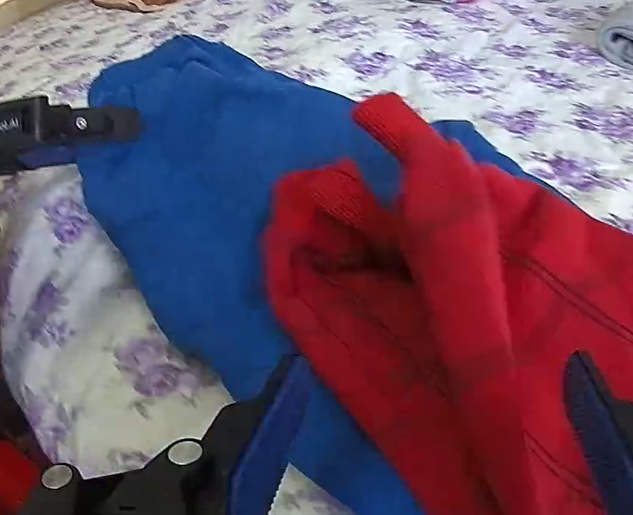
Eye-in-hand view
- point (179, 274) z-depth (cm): 21.9
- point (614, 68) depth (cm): 38.8
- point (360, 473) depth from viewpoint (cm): 13.9
